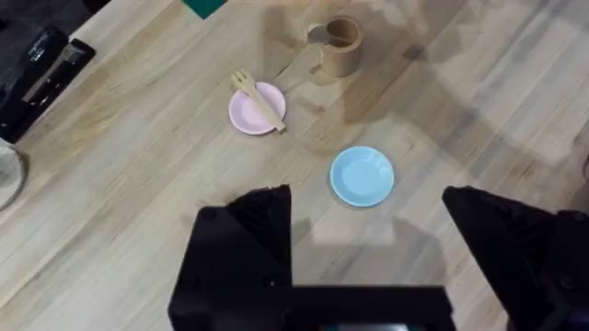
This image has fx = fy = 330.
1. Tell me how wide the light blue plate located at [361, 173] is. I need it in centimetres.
7.9 cm
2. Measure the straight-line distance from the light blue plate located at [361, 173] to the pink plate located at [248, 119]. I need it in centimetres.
17.0 cm
